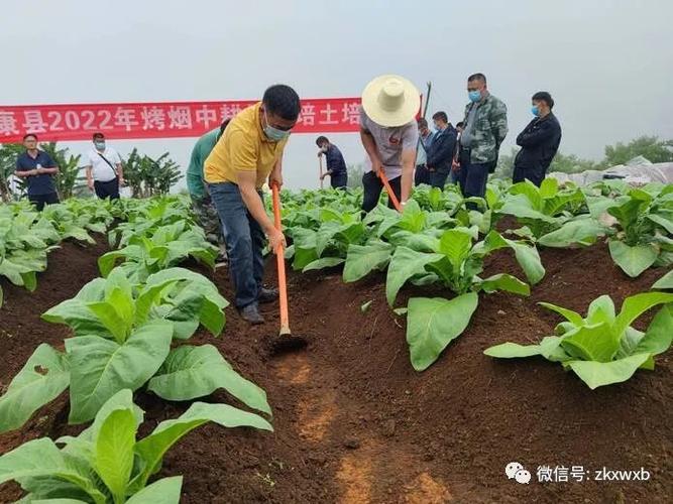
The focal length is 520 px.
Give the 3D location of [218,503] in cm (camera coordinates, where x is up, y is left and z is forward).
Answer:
(-74, 35, 154)

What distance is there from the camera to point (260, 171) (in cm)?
383

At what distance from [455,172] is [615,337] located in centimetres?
975

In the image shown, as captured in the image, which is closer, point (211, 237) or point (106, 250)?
point (211, 237)

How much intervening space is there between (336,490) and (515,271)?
8.03 ft

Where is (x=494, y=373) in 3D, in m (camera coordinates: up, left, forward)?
(-0.52, -0.68, 2.23)

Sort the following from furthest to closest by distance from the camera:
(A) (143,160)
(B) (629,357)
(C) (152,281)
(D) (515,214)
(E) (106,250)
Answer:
1. (A) (143,160)
2. (E) (106,250)
3. (D) (515,214)
4. (C) (152,281)
5. (B) (629,357)

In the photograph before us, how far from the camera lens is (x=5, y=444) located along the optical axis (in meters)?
2.21

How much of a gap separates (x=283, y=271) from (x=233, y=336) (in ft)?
2.19

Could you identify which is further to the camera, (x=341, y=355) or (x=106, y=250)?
(x=106, y=250)

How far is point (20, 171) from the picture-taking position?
8.70m

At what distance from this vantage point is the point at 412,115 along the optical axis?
15.9 ft

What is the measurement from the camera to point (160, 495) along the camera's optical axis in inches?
48.3

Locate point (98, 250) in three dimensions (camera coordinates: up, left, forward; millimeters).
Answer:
(20, 3078, 6762)

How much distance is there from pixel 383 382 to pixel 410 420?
36cm

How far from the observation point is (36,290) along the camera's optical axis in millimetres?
4645

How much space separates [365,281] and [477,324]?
1.30 meters

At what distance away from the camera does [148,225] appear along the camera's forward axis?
205 inches

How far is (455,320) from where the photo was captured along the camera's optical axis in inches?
100

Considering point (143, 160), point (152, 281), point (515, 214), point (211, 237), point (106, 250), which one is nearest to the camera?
point (152, 281)

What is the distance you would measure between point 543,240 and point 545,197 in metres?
0.60

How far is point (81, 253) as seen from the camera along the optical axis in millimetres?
6168

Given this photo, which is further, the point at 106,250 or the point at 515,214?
the point at 106,250
